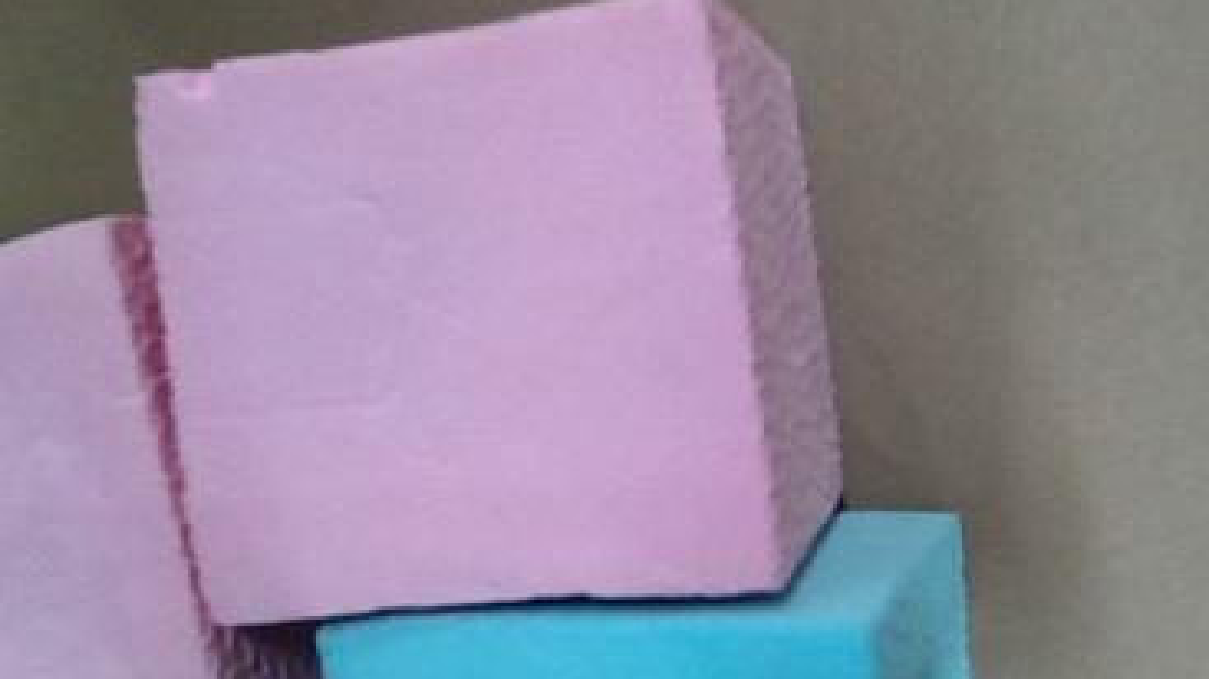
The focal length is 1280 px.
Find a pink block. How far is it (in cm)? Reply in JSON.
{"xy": [492, 271], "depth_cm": 12.4}
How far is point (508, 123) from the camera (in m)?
0.124
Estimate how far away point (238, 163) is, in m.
0.127
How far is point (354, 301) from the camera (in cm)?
12.6
